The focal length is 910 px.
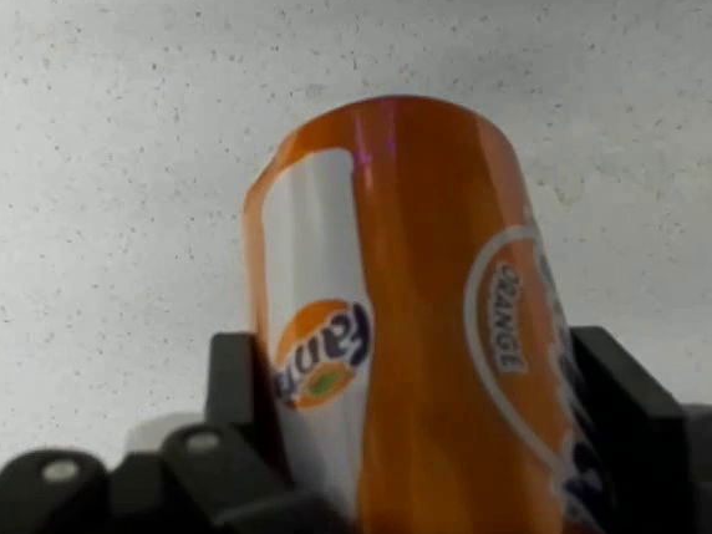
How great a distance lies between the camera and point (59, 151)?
1.510 ft

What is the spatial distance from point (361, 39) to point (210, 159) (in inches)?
3.89

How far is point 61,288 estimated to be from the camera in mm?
506

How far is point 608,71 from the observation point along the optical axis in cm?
47.8

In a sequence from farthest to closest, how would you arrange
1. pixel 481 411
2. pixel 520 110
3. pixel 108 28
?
1. pixel 520 110
2. pixel 108 28
3. pixel 481 411

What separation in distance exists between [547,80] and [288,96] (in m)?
0.131

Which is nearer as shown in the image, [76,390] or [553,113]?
[553,113]

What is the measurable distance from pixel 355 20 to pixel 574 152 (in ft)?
0.461

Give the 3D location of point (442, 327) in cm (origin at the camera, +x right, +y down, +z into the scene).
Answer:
(1.3, 0.9, 14.4)

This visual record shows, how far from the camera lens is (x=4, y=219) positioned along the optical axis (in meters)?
0.477

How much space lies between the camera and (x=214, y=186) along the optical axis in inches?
19.02

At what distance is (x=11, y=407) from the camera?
1.796 ft

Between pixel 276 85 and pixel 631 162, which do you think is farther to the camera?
pixel 631 162

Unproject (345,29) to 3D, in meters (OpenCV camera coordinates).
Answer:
(-0.006, -0.116, 0.447)

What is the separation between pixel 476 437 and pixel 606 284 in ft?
1.428

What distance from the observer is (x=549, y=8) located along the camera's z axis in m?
0.456

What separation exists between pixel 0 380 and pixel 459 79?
32.2cm

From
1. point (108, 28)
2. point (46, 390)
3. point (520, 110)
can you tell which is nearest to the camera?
point (108, 28)

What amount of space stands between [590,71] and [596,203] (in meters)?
0.078

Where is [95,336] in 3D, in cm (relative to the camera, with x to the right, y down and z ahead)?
(-15.5, 4.1, 52.6)

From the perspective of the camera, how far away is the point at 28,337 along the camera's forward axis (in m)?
0.521

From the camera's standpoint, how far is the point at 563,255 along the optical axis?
536 millimetres

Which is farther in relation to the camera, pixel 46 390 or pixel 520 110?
pixel 46 390
